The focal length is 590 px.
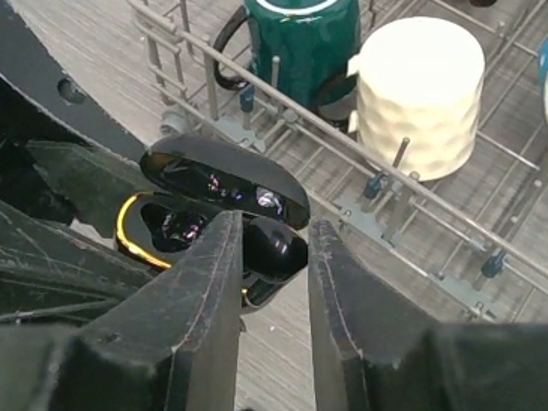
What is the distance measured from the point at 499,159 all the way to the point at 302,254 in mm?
391

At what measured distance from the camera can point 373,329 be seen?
0.261ft

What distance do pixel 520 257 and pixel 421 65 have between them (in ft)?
0.497

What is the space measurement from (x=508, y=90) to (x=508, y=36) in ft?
0.201

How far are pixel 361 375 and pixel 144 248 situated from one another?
0.132 metres

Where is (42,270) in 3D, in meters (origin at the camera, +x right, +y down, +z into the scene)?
(-0.061, 0.017, 0.157)

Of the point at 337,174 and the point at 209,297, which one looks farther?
the point at 337,174

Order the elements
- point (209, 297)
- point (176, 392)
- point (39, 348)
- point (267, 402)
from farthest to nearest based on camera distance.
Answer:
point (267, 402), point (209, 297), point (176, 392), point (39, 348)

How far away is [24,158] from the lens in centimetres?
19.5

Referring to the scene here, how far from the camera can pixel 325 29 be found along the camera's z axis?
15.72 inches

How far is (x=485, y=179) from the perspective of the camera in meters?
0.482

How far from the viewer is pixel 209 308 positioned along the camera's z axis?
0.296 feet

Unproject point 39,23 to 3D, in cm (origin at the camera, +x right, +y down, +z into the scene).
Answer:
(-21.9, -17.1, 54.1)

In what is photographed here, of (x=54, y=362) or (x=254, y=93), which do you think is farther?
(x=254, y=93)

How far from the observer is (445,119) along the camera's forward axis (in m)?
0.375

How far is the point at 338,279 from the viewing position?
0.333 feet

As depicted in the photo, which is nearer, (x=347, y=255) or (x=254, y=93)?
(x=347, y=255)

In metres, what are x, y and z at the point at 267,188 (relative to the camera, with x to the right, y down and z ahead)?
(-0.002, -0.005, 0.171)

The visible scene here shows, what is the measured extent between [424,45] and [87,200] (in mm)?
269

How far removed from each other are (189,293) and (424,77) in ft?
1.023

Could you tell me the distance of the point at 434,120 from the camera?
1.229 ft

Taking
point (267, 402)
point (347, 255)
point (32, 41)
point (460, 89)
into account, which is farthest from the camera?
point (267, 402)

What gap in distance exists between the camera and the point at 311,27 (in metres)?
0.395
